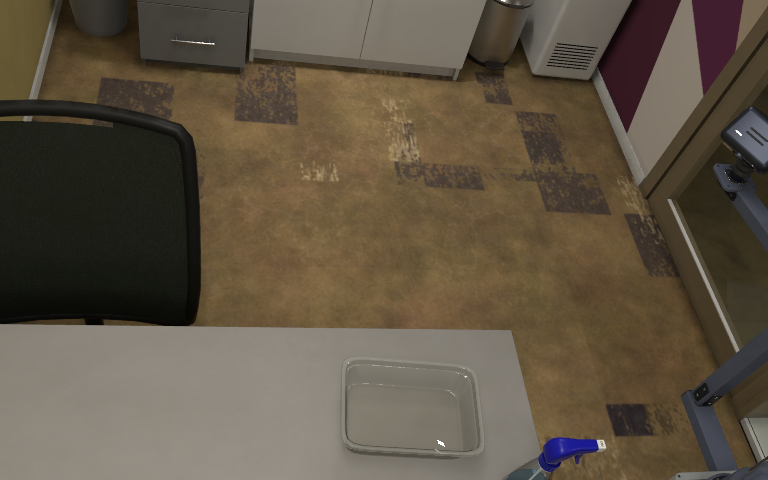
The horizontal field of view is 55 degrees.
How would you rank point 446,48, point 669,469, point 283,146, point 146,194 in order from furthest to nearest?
1. point 446,48
2. point 283,146
3. point 669,469
4. point 146,194

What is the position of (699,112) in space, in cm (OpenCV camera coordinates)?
(121.7, -49.2, 281.7)

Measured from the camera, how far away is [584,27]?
10.902ft

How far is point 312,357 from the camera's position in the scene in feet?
4.957

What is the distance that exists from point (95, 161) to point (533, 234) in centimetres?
186.9

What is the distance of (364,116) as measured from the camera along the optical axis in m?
3.115

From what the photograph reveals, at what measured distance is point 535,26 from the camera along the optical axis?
3.497 m

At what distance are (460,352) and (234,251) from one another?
1196 millimetres

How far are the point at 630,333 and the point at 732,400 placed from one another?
407 millimetres

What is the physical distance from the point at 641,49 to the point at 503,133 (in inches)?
28.06

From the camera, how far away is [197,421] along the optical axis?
1.378 m

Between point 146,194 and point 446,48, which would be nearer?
point 146,194

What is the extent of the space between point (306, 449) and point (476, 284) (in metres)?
1.401

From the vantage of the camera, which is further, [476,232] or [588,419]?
[476,232]

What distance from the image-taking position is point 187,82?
302.0 centimetres

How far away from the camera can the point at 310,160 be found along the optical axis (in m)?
2.892

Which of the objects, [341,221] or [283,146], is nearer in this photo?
[341,221]

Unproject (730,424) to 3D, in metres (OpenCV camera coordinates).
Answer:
(1.201, 0.639, 2.532)

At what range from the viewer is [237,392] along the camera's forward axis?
1430 millimetres

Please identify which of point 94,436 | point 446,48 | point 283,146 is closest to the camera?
point 94,436

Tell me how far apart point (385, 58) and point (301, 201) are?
87.0cm

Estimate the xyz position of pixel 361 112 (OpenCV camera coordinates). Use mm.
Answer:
(-96, -546, 3127)

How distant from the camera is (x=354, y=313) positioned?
249.4cm
